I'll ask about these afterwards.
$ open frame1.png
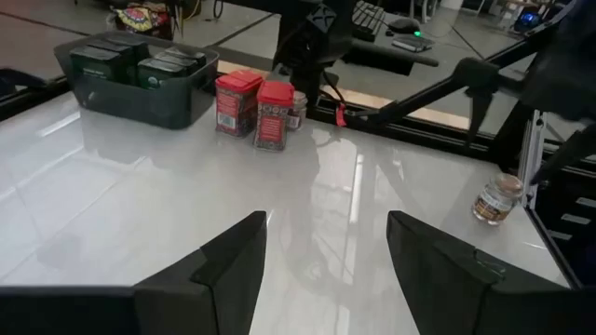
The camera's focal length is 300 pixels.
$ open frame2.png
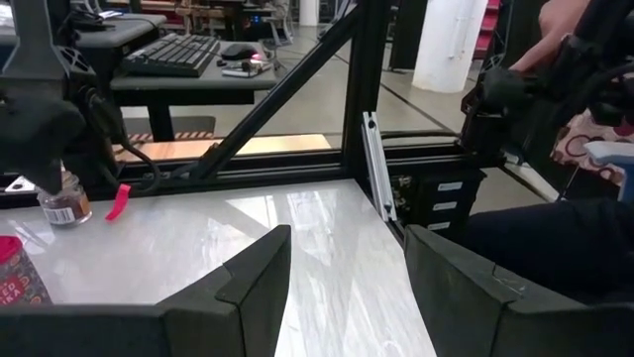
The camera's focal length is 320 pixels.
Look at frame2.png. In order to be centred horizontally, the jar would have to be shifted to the right.
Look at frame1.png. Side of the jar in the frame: right.
